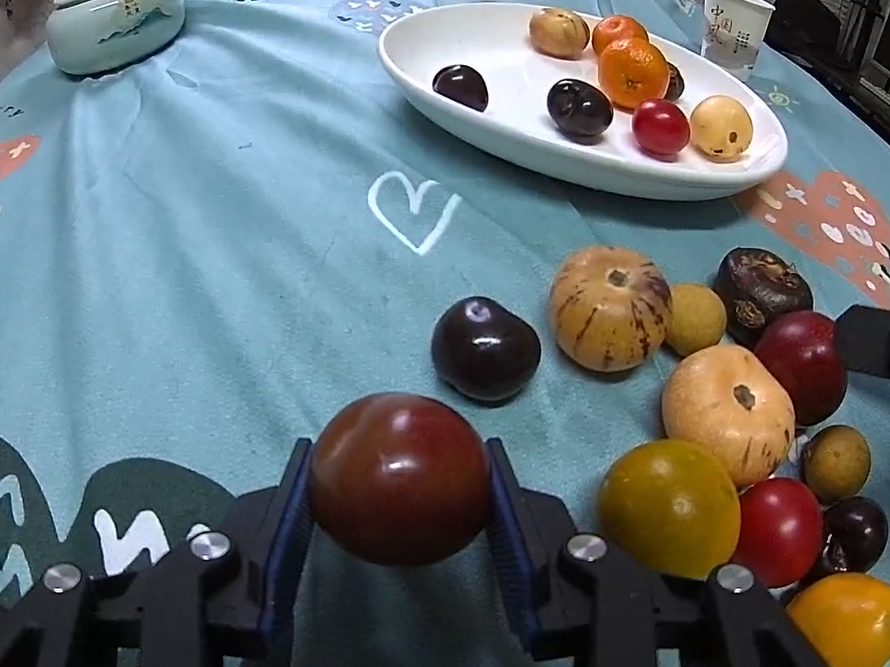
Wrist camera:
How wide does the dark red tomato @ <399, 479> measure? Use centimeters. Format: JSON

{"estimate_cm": 3.7}

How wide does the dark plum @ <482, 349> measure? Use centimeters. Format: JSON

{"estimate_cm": 3.3}

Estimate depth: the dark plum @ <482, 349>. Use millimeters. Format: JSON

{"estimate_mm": 144}

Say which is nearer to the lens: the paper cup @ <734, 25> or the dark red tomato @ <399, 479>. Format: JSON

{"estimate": "dark red tomato"}

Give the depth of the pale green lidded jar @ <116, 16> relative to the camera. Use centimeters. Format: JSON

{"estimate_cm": 32.3}

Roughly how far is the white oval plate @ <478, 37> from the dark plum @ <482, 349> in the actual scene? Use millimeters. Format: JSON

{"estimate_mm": 284}

